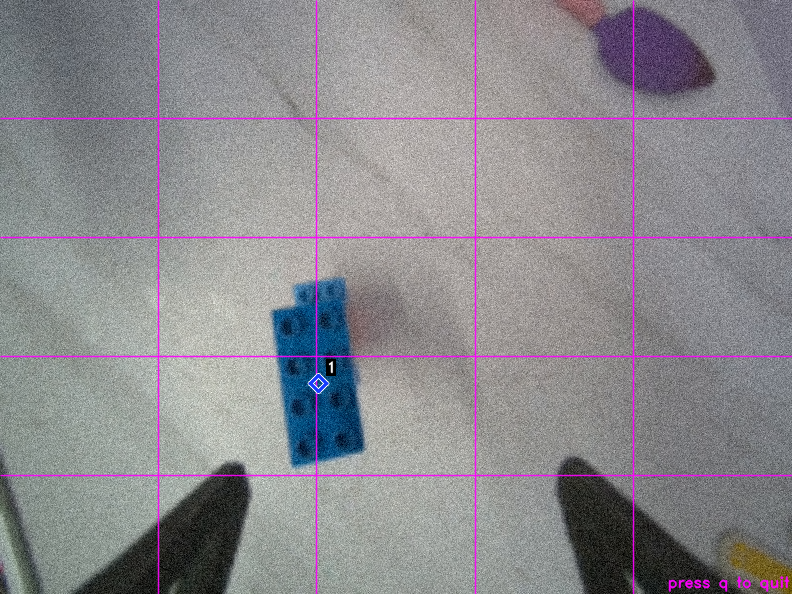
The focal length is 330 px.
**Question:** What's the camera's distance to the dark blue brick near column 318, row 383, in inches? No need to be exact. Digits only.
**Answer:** 6

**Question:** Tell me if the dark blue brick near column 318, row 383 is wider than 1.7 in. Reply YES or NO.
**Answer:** NO

